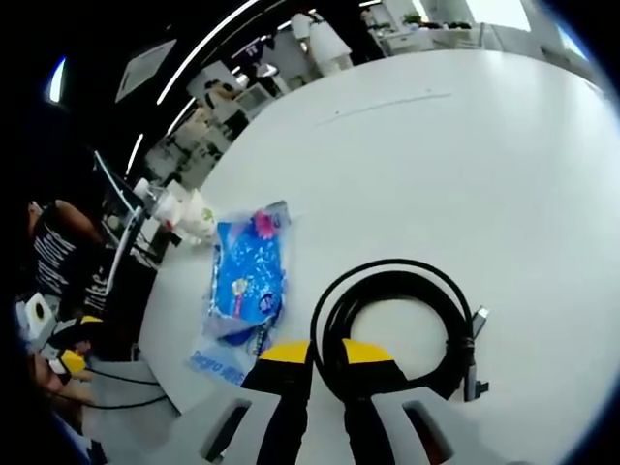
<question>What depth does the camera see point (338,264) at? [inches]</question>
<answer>7.3 in</answer>
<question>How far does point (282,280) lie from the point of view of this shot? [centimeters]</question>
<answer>19.1 cm</answer>
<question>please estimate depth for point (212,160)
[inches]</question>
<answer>143.2 in</answer>
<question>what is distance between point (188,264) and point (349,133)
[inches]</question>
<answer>15.4 in</answer>
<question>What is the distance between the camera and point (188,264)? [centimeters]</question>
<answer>35.2 cm</answer>
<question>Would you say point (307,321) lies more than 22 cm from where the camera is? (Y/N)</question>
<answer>N</answer>
